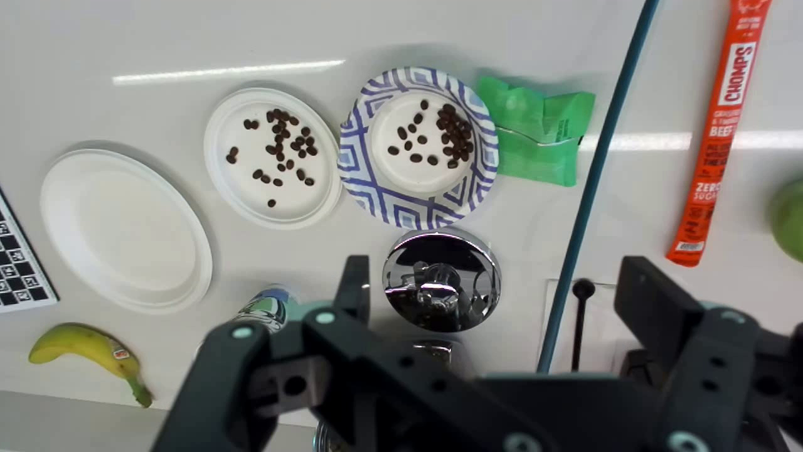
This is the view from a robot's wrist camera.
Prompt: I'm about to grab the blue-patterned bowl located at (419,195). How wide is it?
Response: 0.141 meters

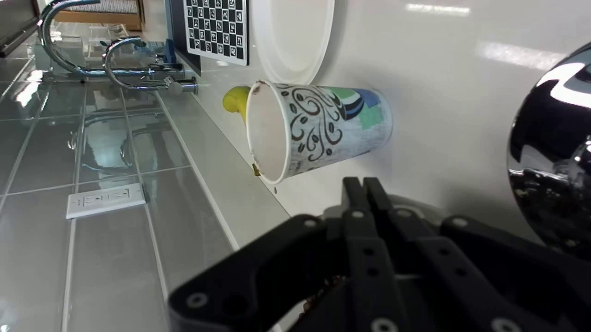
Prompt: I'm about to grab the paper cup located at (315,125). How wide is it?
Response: 0.067 meters

